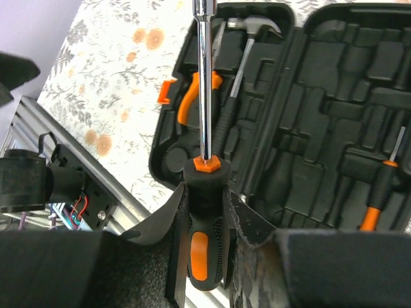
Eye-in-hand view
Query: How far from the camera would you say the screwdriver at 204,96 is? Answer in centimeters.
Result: 11.3 centimeters.
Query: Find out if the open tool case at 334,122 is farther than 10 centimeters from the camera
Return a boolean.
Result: True
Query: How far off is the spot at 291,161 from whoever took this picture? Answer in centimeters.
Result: 28.0 centimeters.
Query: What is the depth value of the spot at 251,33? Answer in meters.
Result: 0.311 meters.
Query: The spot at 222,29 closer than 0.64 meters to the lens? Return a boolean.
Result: True
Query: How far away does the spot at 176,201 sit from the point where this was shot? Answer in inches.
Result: 4.4 inches.
